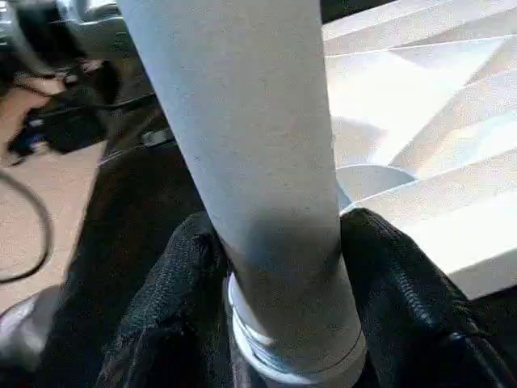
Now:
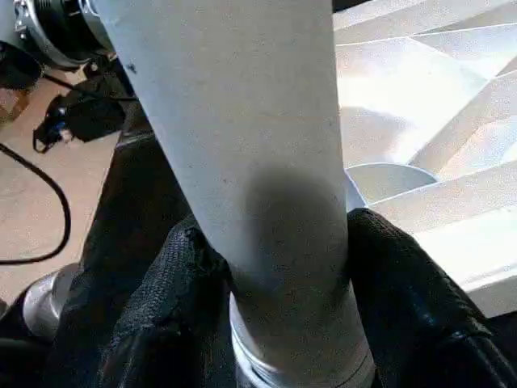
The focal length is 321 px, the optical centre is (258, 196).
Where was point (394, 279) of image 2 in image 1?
on the gripper
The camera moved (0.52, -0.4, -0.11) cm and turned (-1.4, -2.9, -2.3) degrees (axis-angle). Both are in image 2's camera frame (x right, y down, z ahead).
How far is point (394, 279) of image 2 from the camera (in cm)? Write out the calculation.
Match in image 1: it moves with the camera, so can't triangulate
Depth by eye ≈ 7.3 cm
